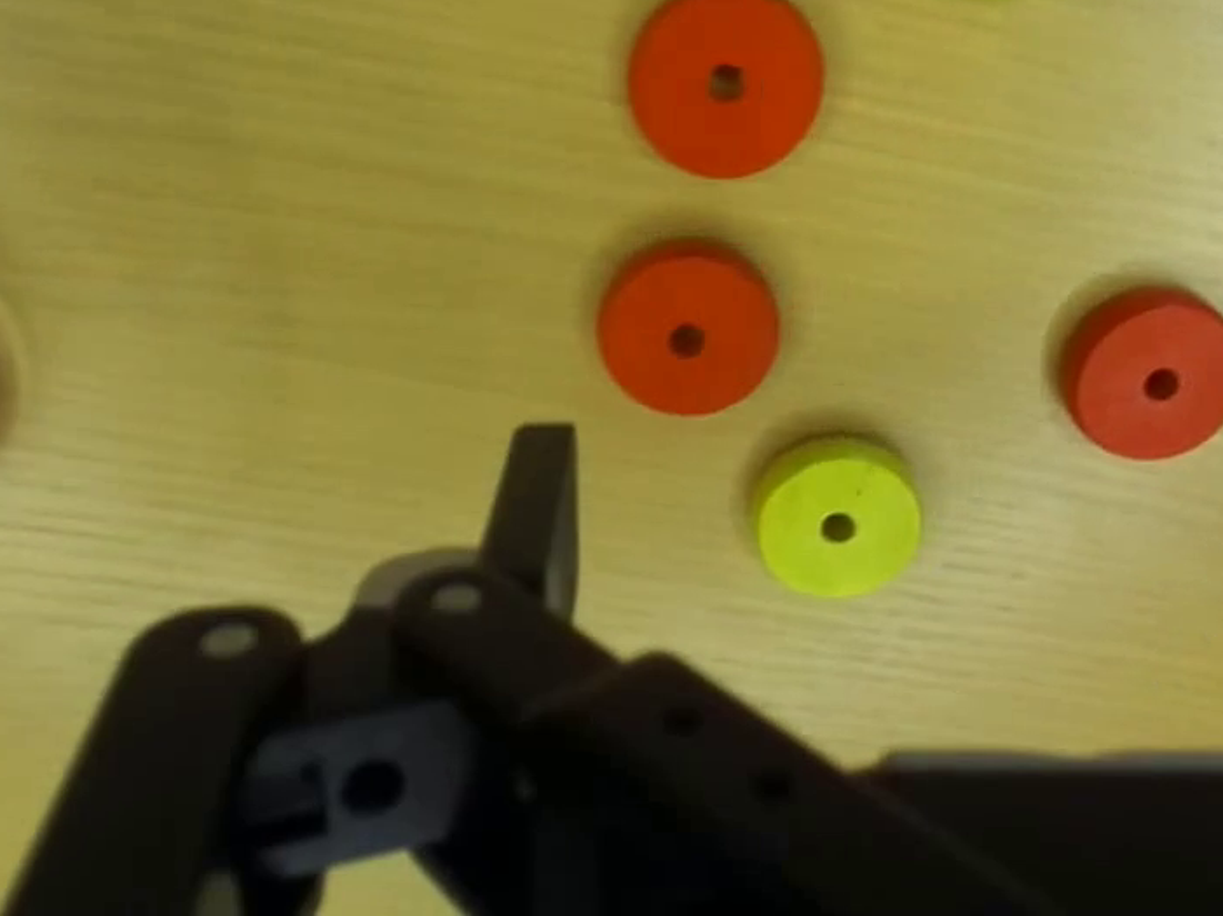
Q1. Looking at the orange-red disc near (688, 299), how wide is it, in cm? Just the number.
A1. 3.7

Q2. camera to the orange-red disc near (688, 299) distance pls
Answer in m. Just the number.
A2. 0.256

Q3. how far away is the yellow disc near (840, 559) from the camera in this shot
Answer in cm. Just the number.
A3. 28.1

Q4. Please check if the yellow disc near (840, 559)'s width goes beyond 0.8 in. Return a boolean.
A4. True

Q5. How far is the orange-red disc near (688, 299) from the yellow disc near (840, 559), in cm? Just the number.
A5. 7.0

